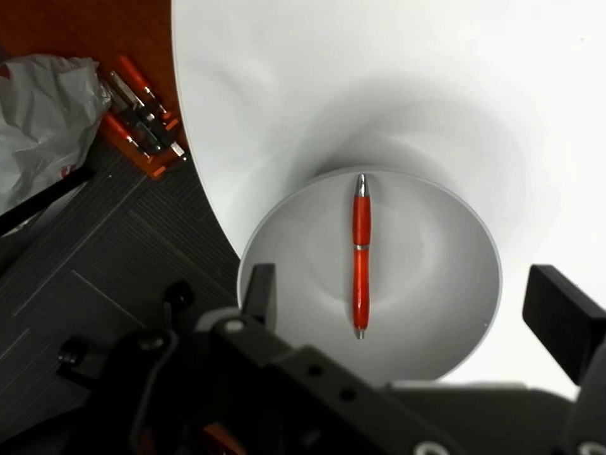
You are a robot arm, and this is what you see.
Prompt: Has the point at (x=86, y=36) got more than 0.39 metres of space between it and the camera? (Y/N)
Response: Y

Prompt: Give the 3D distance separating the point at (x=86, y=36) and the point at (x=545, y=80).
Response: 0.961 metres

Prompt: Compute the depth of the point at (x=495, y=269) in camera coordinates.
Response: 0.303 metres

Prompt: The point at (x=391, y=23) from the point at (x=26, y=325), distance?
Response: 1.346 metres

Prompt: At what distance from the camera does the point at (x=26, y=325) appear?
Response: 1.288 metres

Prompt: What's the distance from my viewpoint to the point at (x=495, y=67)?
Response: 0.304 metres

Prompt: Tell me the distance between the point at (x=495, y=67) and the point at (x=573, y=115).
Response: 0.067 metres

